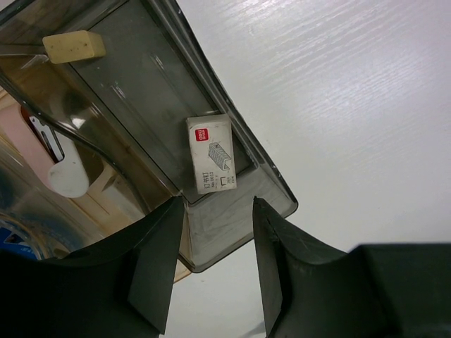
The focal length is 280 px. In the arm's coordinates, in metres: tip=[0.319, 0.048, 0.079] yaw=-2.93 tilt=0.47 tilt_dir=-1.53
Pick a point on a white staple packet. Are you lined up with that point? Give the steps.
White staple packet: at (211, 153)
Going straight down, the gripper lands at: (212, 167)
Offset right in the picture ~ 0.000 m
Offset up in the picture ~ 0.009 m
Picture right, in the arm's axes = (cos(yaw), sin(yaw)) = (cos(-2.93), sin(-2.93)) = (-0.978, -0.210)
Picture up, in the arm's axes = (-sin(yaw), cos(yaw)) = (0.210, -0.978)
Move = offset right * picture right + offset up * picture up = 0.000 * (-0.978, -0.210) + 0.009 * (0.210, -0.978) = (0.002, -0.009) m
New position = tip + move = (0.319, 0.048) + (0.002, -0.009) = (0.321, 0.039) m
Distance to move = sqrt(0.002**2 + (-0.009)**2) = 0.009 m
Lined up (within 0.02 m)? 0.009 < 0.02, so yes
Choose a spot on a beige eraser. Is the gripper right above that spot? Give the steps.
Beige eraser: at (74, 46)
Going straight down, the gripper lands at: (212, 167)
Offset right in the picture ~ -0.067 m
Offset up in the picture ~ 0.079 m
Picture right, in the arm's axes = (cos(yaw), sin(yaw)) = (cos(-2.93), sin(-2.93)) = (-0.978, -0.210)
Picture up, in the arm's axes = (-sin(yaw), cos(yaw)) = (0.210, -0.978)
Move = offset right * picture right + offset up * picture up = -0.067 * (-0.978, -0.210) + 0.079 * (0.210, -0.978) = (0.082, -0.063) m
New position = tip + move = (0.319, 0.048) + (0.082, -0.063) = (0.401, -0.015) m
Distance to move = sqrt(0.082**2 + (-0.063)**2) = 0.103 m
Lined up (within 0.02 m)? 0.103 >= 0.02, so no
